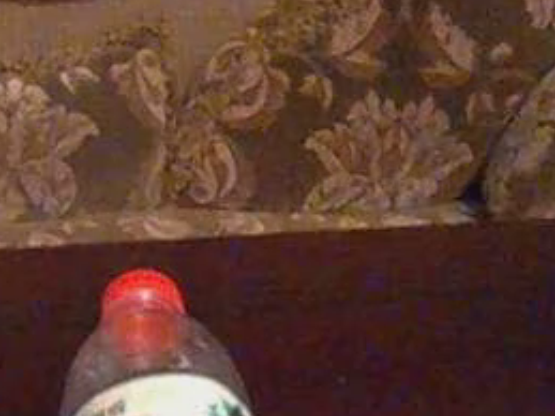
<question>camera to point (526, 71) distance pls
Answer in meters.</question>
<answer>1.54 metres.</answer>
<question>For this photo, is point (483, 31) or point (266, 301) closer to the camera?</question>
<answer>Point (266, 301).</answer>
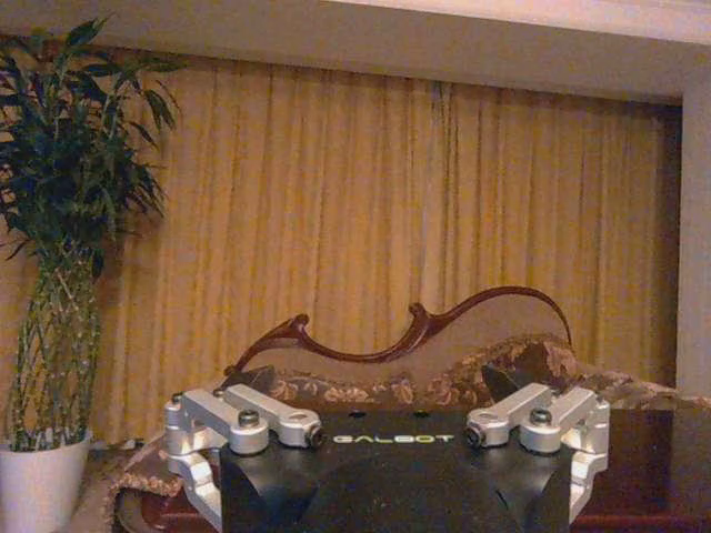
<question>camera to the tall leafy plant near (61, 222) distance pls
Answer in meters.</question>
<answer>1.80 metres.</answer>
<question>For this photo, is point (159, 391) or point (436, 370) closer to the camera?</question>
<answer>Point (436, 370).</answer>
